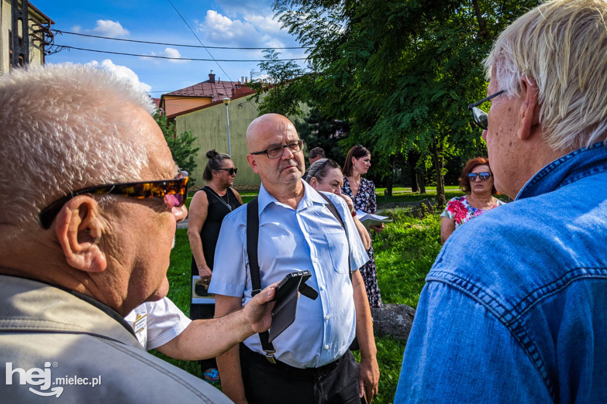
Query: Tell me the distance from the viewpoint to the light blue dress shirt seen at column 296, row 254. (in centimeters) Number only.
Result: 189.3
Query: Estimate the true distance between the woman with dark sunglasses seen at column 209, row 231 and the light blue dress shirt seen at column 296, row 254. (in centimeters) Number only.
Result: 128.4
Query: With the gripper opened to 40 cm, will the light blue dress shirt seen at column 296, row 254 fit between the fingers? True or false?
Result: False
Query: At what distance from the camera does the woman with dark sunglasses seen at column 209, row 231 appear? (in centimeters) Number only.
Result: 305.8
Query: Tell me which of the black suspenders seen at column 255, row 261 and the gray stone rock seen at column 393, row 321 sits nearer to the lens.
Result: black suspenders
